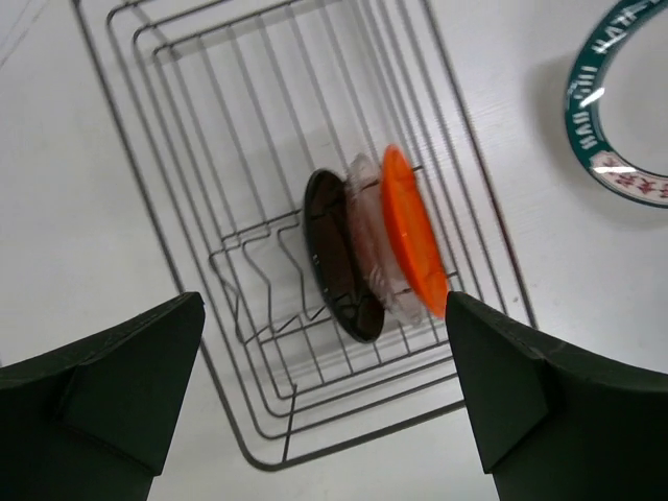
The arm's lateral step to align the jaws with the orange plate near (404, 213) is 55 mm to the right.
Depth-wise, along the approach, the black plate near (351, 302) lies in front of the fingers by 88 mm.
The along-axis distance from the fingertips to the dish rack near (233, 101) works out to 297 mm.
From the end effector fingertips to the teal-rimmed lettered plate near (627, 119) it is 434 mm.
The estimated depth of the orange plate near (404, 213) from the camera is 294 mm.
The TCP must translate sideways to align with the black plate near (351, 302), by 17 mm to the right.
